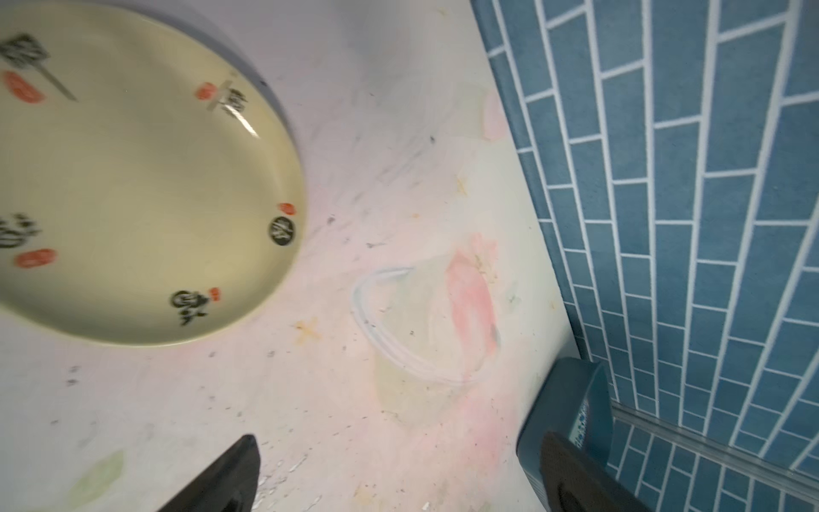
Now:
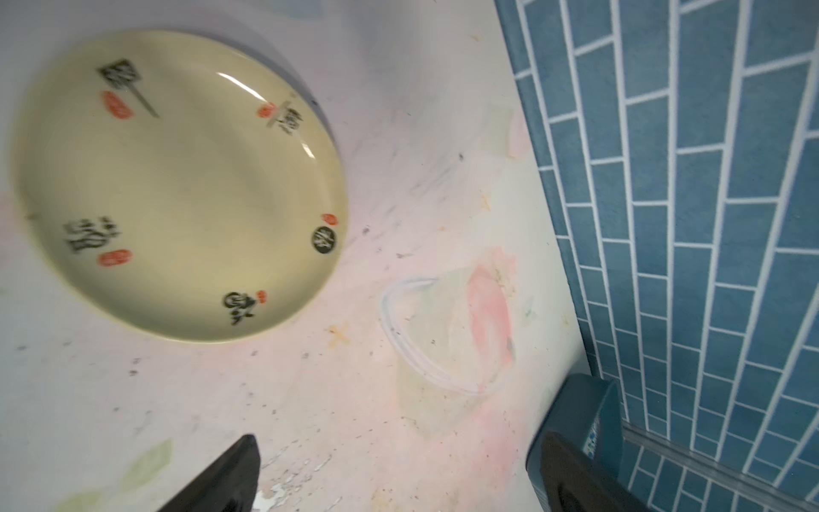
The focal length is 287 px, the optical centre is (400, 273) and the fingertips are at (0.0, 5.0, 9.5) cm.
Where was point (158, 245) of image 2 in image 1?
[86, 243]
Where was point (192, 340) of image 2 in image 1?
[137, 344]
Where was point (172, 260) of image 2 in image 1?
[105, 259]
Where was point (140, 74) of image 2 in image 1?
[47, 51]
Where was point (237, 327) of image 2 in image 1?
[188, 327]
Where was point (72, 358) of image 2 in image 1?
out of view
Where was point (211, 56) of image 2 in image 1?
[132, 31]
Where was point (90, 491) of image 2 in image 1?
[34, 509]
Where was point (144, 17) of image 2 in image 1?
out of view
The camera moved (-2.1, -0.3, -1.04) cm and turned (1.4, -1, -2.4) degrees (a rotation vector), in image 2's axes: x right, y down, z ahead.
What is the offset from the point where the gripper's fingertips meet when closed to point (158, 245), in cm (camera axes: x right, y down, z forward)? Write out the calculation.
In image 1: (86, 243)
Lens distortion: small
Without the rotation = (86, 243) rotated by (-1.4, 1, 2.4) degrees = (99, 238)
Shift in x = 99 - 158 = -59 px
Pixels from centre = 99 - 400 = -301 px
Depth = (focal length * move right - pixels from centre * move ahead) / shift = (287 * (-2.1) - (-301) * (-1.04)) / (-59) = (-602.7 - 313.04) / (-59) = -915.74 / (-59) = 15.5 cm
Right of the camera = (x - centre x) * depth / focal length = (158 - 400) * 15.5 / 287 = -13.1 cm
Down from the camera = (y - centre y) * depth / focal length = (245 - 273) * 15.5 / 287 = -1.5 cm
Offset = (right, down, depth) - fingertips = (-13.1, -1.5, 15.5) - (0.0, 5.0, 9.5) = (-13.1, -6.5, 6.0) cm
Would the fingertips close on that exact spot? no
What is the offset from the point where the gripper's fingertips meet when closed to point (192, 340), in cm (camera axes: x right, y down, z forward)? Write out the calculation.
In image 1: (137, 344)
Lens distortion: small
Without the rotation = (137, 344) rotated by (-1.4, 1, 2.4) degrees = (142, 339)
Shift in x = 142 - 192 = -50 px
Pixels from centre = 142 - 400 = -258 px
Depth = (focal length * move right - pixels from centre * move ahead) / shift = (287 * (-2.1) - (-258) * (-1.04)) / (-50) = (-602.7 - 268.32) / (-50) = -871.02 / (-50) = 17.4 cm
Right of the camera: about -12.6 cm
Down from the camera: about 3.7 cm
Offset = (right, down, depth) - fingertips = (-12.6, 3.7, 17.4) - (0.0, 5.0, 9.5) = (-12.6, -1.3, 7.9) cm
Would the fingertips close on that exact spot? no
